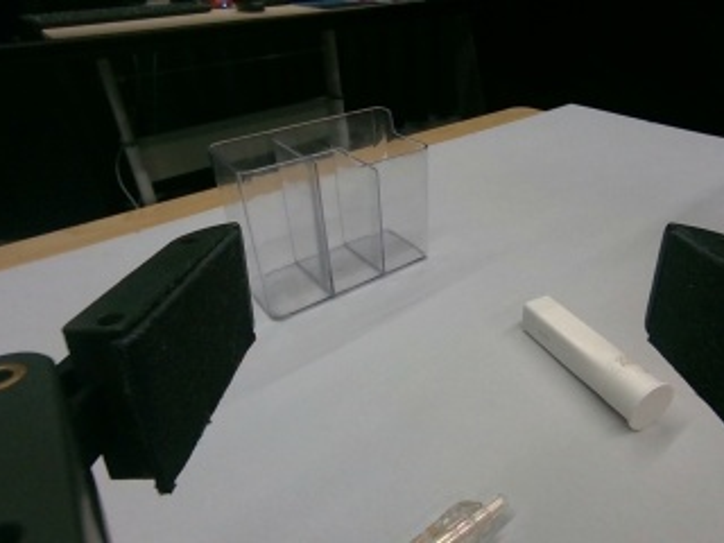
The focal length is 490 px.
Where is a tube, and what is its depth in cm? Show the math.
Pixel: (598, 360)
Endpoints: (532, 300), (659, 415)
Apparent size = sqrt((659 - 532)^2 + (415 - 300)^2) = 171 px
True size: about 9.1 cm
Depth = focal length * true size / apparent size = 490 * 9.1 / 171 = 26.1 cm
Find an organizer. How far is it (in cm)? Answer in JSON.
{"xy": [322, 220], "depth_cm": 30.2}
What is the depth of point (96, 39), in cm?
96.7
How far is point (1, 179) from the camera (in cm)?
149.4
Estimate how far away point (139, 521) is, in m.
0.205
